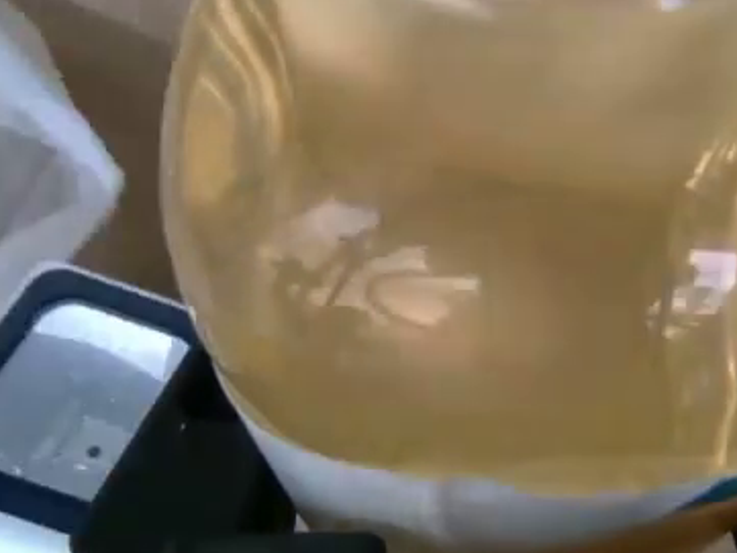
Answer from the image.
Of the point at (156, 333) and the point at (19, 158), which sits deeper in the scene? The point at (19, 158)
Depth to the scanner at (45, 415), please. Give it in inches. Approx. 10.0 in
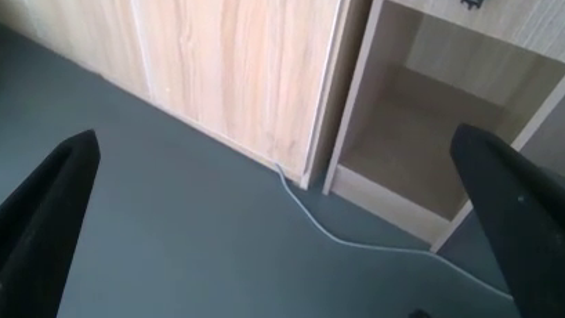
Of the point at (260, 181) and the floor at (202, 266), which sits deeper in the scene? The point at (260, 181)
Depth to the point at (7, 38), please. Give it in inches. Approx. 47.0 in
